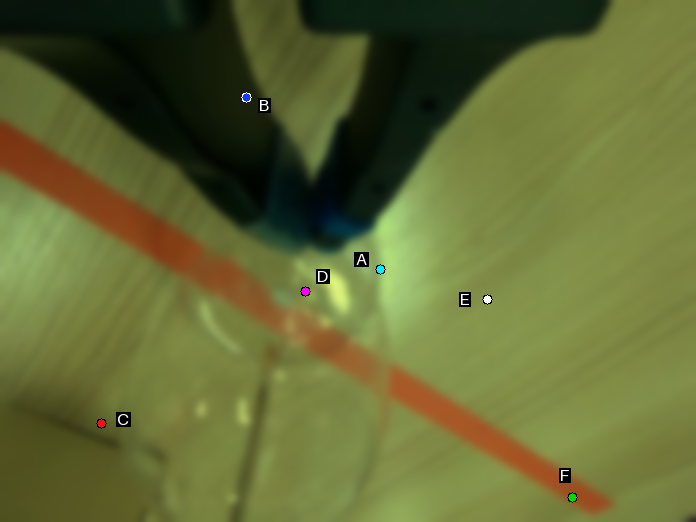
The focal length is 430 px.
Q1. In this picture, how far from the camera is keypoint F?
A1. 297 mm or so.

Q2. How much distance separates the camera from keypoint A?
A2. 190 mm, roughly.

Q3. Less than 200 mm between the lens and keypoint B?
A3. Yep

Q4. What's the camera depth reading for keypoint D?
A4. I'd say 218 mm.

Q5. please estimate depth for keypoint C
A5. It's 248 mm away.

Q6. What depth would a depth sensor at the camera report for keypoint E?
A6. Approximately 199 mm.

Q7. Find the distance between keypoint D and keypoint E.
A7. Looks like 89 mm.

